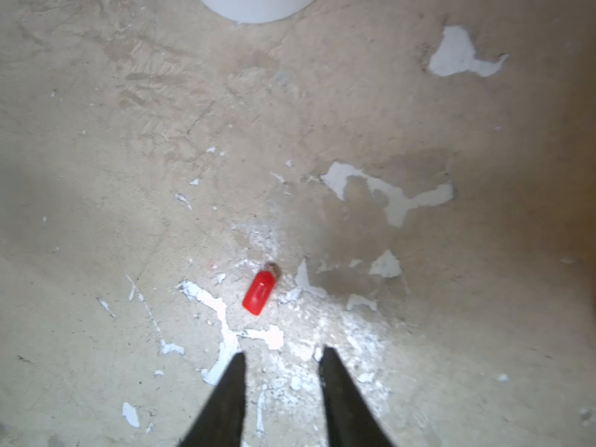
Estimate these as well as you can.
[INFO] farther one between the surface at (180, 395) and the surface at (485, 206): surface at (180, 395)
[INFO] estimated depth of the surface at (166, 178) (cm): 14.5
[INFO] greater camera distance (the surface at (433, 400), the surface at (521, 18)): surface at (433, 400)
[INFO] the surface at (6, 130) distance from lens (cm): 15.8
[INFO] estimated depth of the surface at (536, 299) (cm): 12.5
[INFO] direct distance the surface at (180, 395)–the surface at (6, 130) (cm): 20.3
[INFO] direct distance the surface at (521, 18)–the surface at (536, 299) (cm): 11.8
